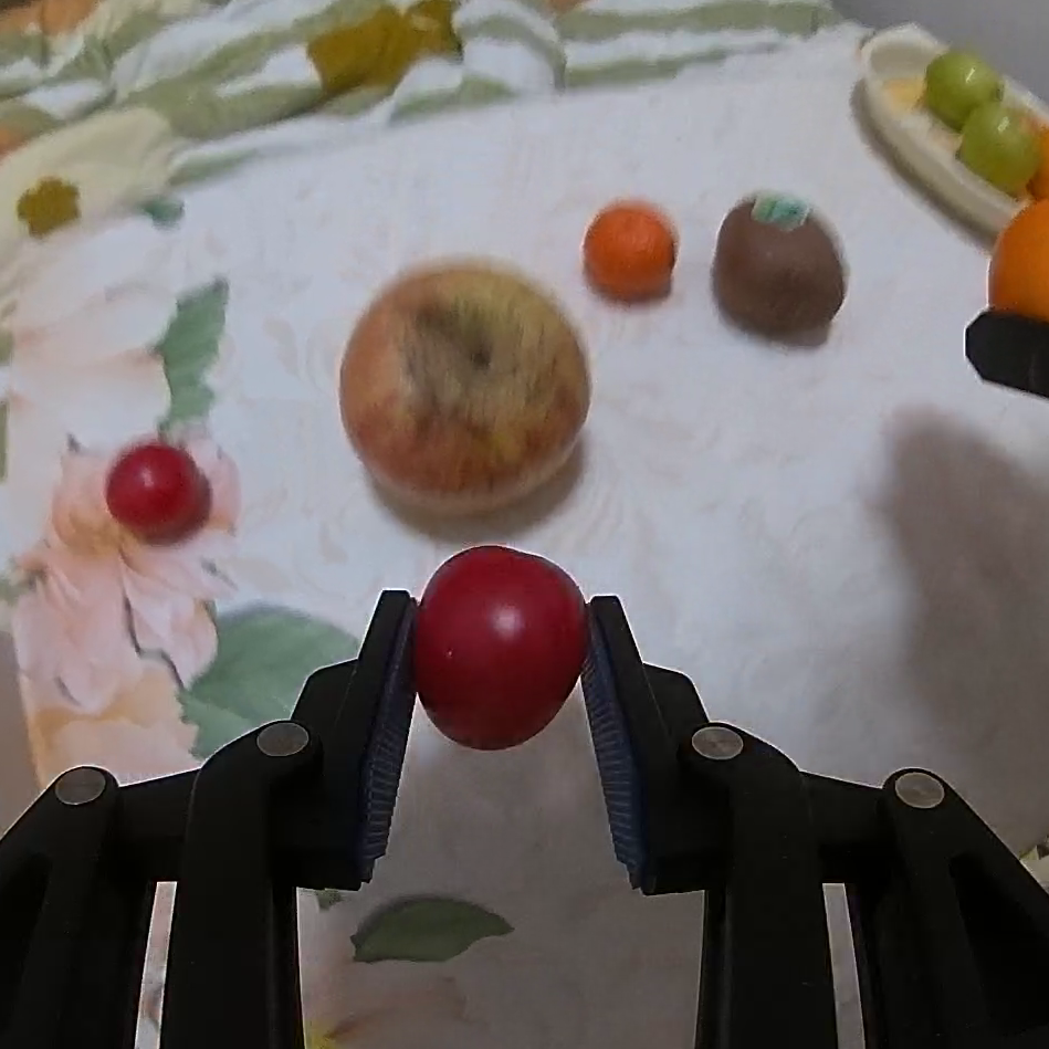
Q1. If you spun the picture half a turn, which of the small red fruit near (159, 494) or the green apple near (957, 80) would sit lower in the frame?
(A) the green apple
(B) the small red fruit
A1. (A) the green apple

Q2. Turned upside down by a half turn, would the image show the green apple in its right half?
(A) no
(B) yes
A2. (A) no

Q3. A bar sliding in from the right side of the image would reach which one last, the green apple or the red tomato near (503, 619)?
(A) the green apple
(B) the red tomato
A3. (B) the red tomato

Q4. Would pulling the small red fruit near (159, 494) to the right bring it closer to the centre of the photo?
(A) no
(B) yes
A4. (B) yes

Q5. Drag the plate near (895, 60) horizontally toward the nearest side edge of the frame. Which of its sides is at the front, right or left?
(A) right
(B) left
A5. (A) right

